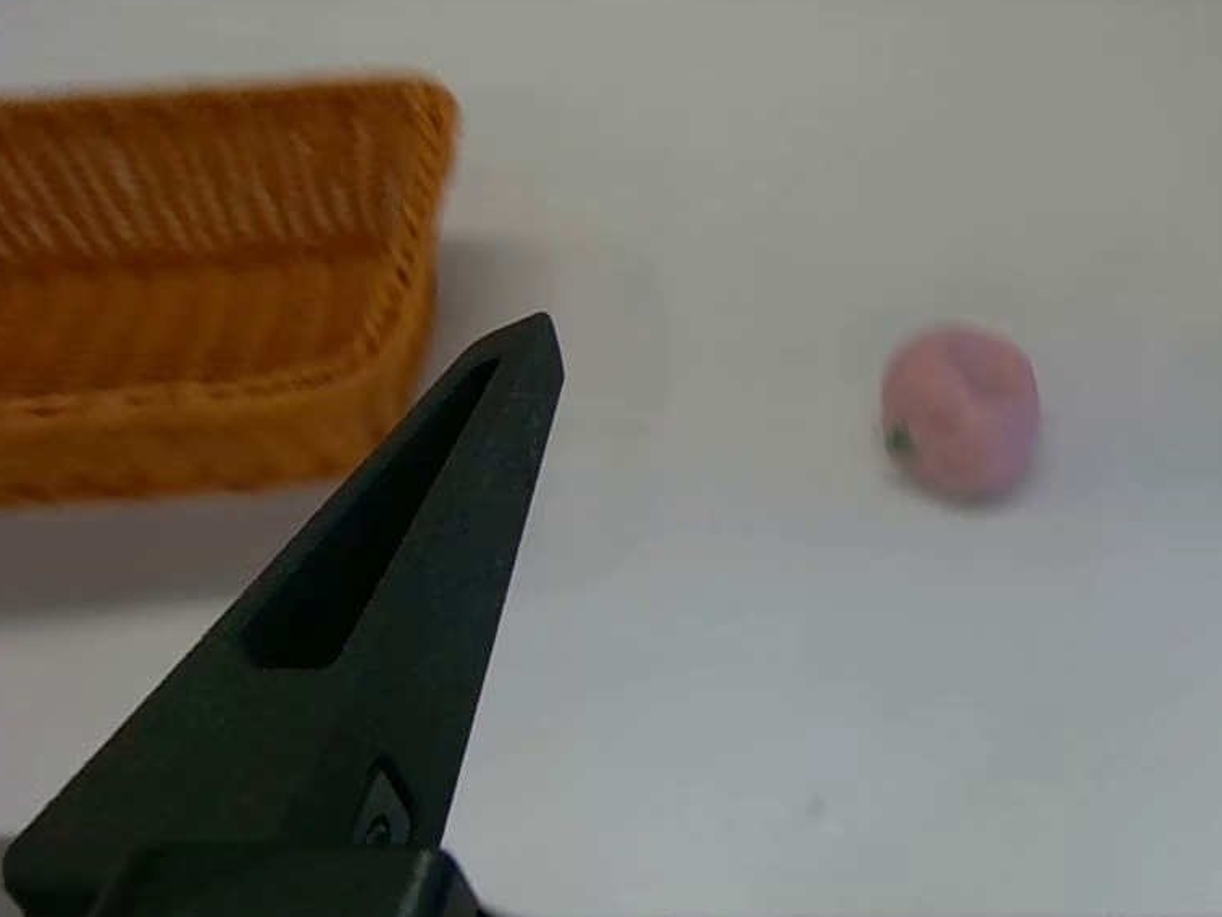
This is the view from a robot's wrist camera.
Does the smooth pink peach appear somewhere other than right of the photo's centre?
no
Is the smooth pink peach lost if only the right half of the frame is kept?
no
